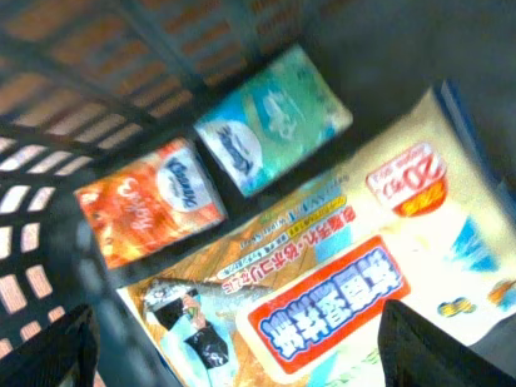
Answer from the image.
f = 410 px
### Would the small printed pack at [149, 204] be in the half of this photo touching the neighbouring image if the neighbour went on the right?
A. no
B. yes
A.

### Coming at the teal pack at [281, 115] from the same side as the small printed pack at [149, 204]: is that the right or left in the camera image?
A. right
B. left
B.

